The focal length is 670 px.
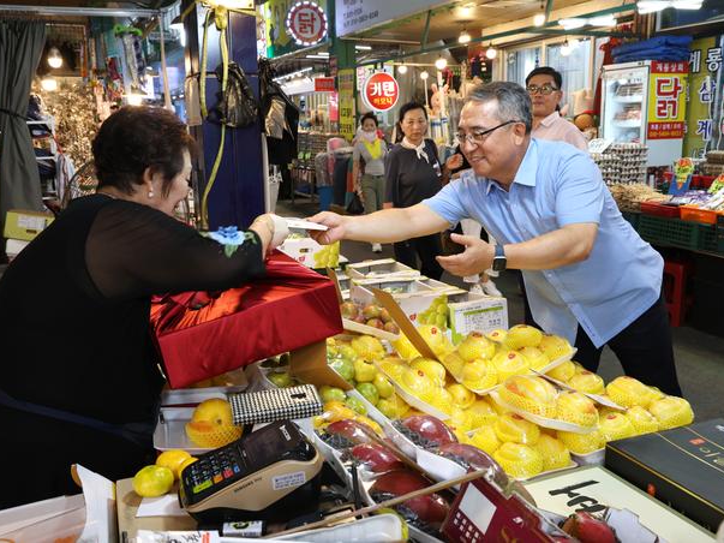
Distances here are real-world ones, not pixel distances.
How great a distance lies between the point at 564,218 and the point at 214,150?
268 centimetres

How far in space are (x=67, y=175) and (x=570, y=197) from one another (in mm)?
6808

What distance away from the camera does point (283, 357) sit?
7.58 feet

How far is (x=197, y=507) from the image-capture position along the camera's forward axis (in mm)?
1079

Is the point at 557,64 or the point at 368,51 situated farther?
the point at 368,51

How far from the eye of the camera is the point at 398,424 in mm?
1730

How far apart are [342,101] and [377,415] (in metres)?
11.8

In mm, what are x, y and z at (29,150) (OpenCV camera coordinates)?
(-3164, -1148, 6373)

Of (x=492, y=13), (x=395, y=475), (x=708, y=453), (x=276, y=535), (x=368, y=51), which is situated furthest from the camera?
(x=368, y=51)

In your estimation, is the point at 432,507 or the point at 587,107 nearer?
the point at 432,507

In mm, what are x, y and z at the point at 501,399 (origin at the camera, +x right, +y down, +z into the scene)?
(413, 379, 2000)

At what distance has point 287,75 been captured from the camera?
17719 mm

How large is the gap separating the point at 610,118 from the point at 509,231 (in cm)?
685

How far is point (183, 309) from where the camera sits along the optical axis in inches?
75.7

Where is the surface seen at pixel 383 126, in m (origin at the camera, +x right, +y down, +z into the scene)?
(0.45, -3.04, 14.16)

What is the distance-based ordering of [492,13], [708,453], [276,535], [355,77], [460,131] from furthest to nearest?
[355,77]
[492,13]
[460,131]
[708,453]
[276,535]

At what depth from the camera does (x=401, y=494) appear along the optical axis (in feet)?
3.98

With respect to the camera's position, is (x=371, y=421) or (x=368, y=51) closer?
(x=371, y=421)

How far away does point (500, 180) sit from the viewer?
2612 mm

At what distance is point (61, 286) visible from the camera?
1.68 m

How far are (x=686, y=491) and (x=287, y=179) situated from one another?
14089mm

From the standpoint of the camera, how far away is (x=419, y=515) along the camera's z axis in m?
1.18

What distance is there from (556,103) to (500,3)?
209 inches
